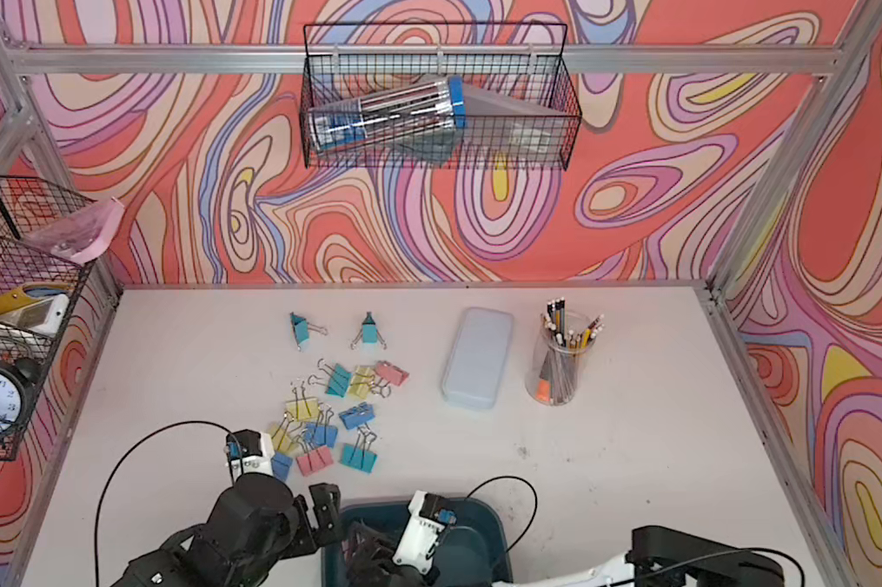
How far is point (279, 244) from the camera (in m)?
1.19
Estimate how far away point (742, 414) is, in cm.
105.1
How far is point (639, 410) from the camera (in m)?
1.05
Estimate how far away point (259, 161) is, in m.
1.07
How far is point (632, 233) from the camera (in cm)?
118.6
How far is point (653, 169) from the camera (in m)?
1.08
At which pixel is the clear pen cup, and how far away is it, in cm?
(563, 340), 93.3 cm
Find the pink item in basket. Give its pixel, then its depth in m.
(81, 235), 0.786 m
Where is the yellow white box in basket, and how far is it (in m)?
(43, 310), 0.752 m
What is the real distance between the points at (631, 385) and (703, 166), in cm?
39.1
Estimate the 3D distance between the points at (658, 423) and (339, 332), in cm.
55.5
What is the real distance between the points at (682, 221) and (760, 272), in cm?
16.2
